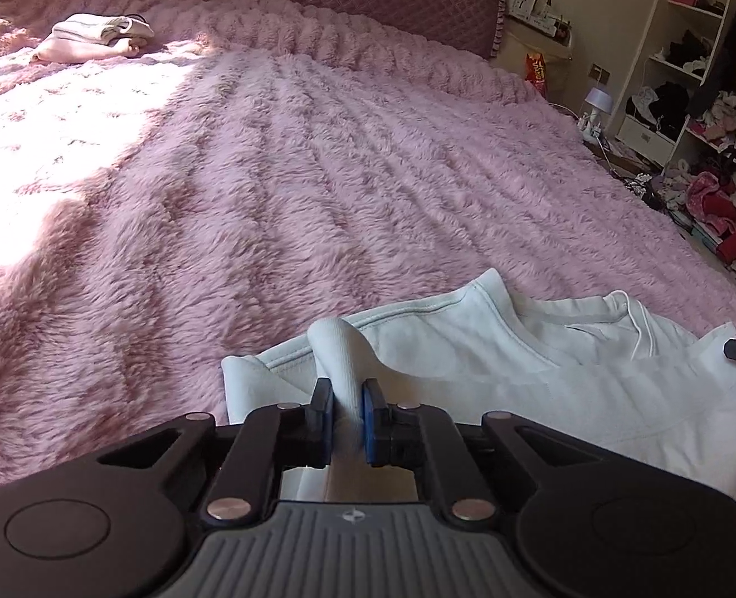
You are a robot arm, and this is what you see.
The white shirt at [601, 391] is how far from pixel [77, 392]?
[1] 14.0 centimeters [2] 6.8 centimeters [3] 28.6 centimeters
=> 3
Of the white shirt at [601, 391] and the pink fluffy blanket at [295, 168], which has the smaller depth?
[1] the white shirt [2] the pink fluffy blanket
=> 1
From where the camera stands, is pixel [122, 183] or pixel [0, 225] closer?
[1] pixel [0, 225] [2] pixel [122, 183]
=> 1
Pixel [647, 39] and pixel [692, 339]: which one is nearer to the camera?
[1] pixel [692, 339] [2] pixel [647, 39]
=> 1
